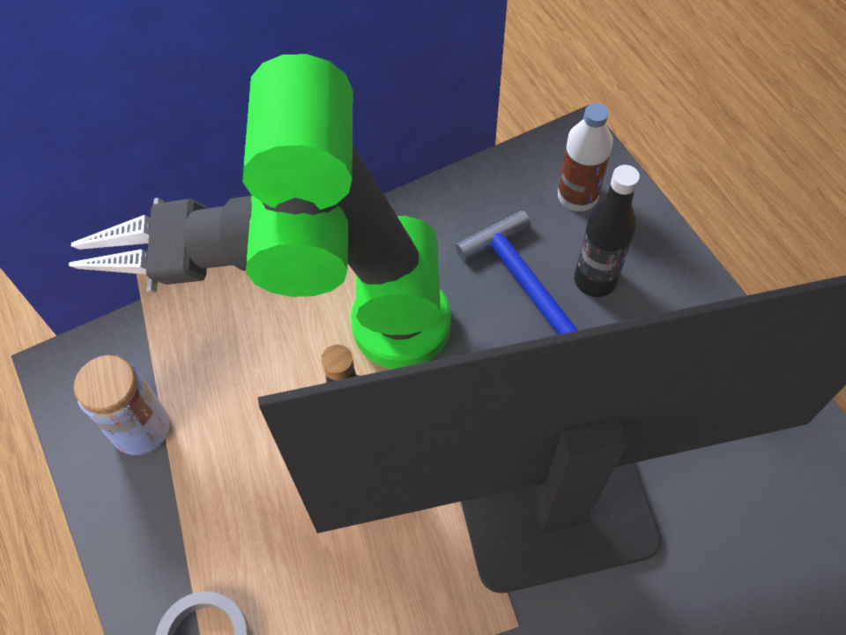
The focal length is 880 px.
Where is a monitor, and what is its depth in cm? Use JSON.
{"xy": [560, 427], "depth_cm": 81.5}
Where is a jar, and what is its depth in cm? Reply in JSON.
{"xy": [122, 405], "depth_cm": 99.7}
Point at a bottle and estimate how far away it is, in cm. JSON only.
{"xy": [585, 160], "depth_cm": 118.2}
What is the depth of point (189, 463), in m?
1.11
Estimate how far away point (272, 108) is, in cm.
80.3
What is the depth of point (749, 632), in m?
1.00
